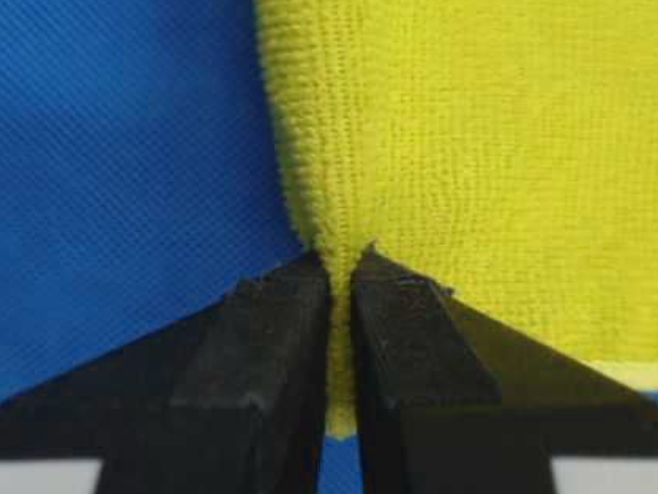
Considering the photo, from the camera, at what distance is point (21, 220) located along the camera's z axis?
0.164 metres

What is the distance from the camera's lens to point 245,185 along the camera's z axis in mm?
166

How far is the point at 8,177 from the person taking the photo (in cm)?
16.3

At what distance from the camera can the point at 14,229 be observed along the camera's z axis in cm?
16.4

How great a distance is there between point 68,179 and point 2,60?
22mm

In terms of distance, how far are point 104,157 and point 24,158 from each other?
0.043 ft

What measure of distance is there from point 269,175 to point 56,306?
4.1 centimetres

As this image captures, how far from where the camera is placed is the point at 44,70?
0.530 ft

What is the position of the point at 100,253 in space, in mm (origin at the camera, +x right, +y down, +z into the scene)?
(-38, 1, 166)

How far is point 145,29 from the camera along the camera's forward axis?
162 millimetres

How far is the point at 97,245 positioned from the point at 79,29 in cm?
3.5

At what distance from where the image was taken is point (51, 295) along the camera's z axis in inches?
6.53

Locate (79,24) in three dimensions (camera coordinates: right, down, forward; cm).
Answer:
(-4.0, -3.6, 16.1)

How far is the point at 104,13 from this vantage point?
161 millimetres

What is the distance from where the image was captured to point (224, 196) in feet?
0.544

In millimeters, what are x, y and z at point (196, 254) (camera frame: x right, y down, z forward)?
(-22, 1, 167)
